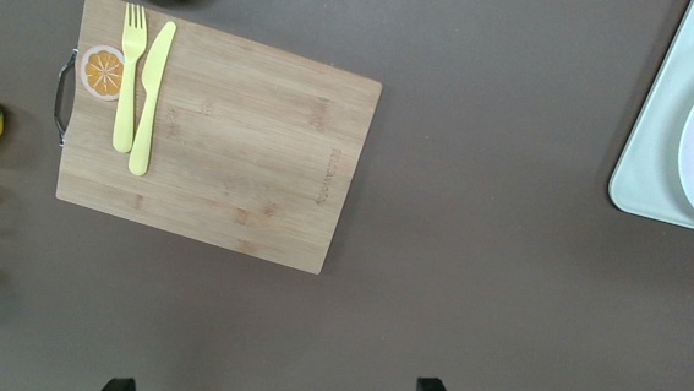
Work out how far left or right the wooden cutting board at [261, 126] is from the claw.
Left 42 mm.

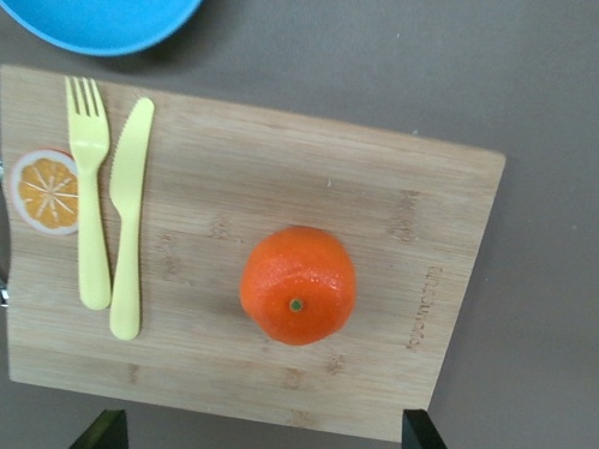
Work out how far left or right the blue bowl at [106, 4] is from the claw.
Left 104 mm.

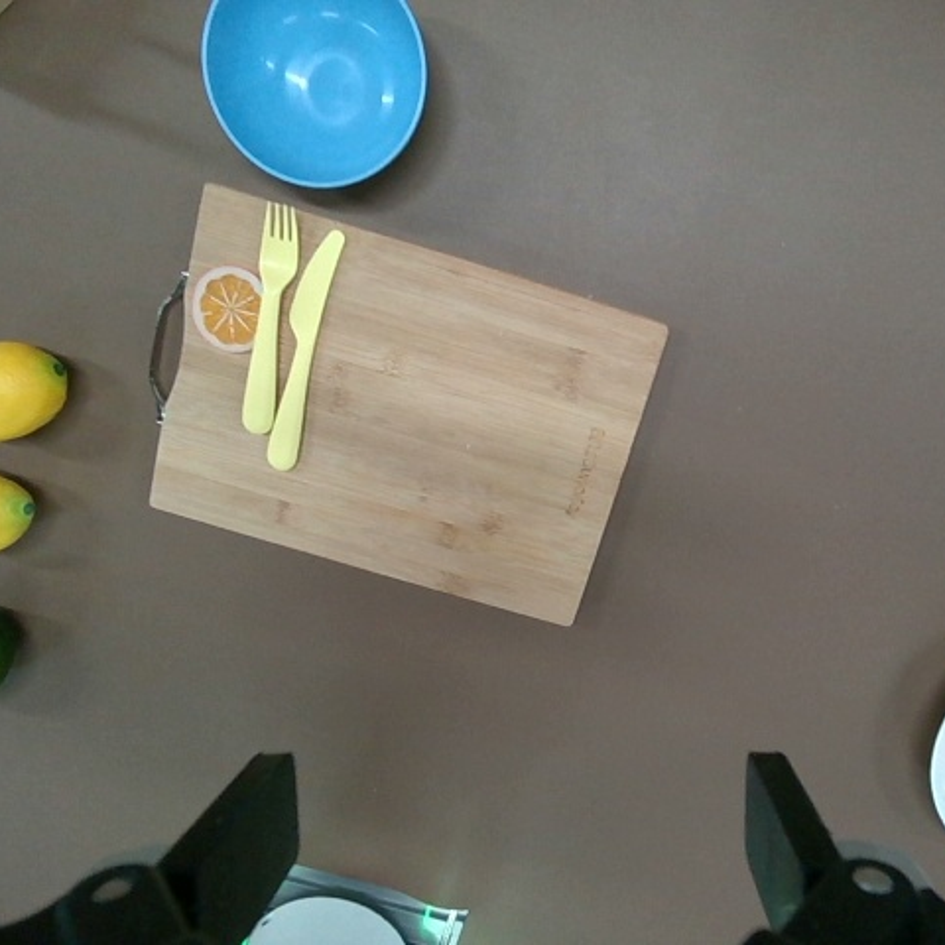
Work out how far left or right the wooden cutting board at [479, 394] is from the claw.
Left 56 mm.

